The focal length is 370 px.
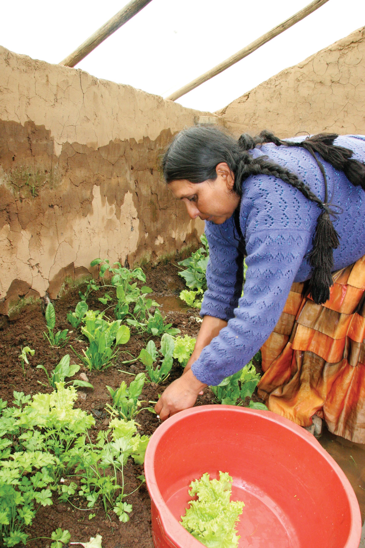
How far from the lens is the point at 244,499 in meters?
1.72

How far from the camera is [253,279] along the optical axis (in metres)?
1.37

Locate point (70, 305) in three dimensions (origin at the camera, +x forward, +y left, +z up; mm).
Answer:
(2717, 828, -234)

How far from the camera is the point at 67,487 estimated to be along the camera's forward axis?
53.3 inches

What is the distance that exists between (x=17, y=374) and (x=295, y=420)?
5.19 feet

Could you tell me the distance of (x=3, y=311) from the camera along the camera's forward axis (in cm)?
231

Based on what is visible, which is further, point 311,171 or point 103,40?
point 103,40

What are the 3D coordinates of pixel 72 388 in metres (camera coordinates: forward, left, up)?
(1.54, 0.46, -0.48)

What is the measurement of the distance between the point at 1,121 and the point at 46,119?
330 mm

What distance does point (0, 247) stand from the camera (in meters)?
2.21

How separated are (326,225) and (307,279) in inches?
27.6

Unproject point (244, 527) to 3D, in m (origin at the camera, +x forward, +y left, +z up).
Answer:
(1.62, -0.27, -1.12)

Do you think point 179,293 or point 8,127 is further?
point 179,293

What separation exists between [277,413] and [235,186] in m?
1.43

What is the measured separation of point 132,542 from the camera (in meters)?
1.38

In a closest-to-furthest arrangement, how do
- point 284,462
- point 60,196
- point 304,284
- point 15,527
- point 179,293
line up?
point 15,527 → point 284,462 → point 304,284 → point 60,196 → point 179,293

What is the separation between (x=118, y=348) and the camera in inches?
94.8

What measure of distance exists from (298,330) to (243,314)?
0.84 metres

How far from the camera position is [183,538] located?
1.02m

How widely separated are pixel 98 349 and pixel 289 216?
4.33ft

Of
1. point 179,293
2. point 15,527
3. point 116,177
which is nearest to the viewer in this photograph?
point 15,527

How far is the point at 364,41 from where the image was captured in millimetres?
3902

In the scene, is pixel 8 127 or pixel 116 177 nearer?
pixel 8 127
